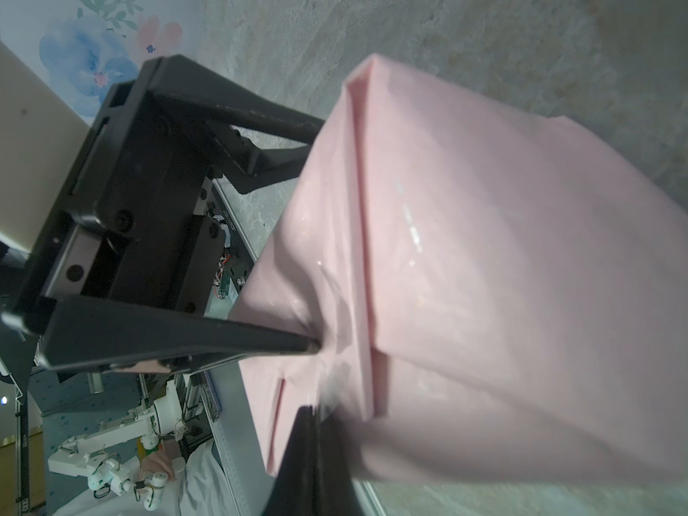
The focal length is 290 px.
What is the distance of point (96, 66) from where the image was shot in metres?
0.446

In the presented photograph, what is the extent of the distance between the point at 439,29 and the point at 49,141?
20.5cm

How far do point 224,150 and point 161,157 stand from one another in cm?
2.7

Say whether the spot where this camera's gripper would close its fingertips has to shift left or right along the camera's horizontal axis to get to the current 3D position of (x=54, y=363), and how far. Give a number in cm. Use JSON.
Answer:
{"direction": "left", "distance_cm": 7.1}

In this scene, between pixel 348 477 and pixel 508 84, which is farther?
pixel 508 84

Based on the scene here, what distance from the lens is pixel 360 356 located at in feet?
0.233

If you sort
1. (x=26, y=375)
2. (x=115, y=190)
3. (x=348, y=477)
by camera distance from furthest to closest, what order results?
(x=26, y=375), (x=115, y=190), (x=348, y=477)

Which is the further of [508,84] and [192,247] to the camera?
[508,84]

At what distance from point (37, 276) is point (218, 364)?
0.070 meters

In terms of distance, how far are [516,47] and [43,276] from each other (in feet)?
0.749

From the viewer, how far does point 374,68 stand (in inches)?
2.20

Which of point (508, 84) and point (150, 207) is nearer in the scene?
point (150, 207)

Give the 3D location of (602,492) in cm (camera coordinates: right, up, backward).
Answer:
(12.7, -10.9, -15.8)

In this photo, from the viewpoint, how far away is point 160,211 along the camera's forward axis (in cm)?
11.6

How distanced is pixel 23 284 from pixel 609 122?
235mm

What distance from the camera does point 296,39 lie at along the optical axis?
276mm

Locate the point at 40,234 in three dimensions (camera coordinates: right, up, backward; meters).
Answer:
(-0.108, 0.008, -0.091)

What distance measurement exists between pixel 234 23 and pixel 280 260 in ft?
1.312

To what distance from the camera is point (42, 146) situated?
0.088 metres

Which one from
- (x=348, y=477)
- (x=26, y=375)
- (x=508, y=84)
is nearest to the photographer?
(x=348, y=477)

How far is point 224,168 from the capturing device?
14.1 cm

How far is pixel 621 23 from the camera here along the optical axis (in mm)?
132

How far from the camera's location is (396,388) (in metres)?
0.070

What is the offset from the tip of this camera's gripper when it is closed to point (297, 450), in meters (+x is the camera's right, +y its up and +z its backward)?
(0.000, 0.005, 0.022)

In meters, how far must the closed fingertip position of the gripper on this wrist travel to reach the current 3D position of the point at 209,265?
0.090

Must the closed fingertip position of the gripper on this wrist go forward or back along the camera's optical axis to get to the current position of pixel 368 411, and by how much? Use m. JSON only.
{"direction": "back", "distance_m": 0.019}

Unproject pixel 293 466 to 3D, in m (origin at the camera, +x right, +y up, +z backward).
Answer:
(-0.012, -0.045, -0.066)
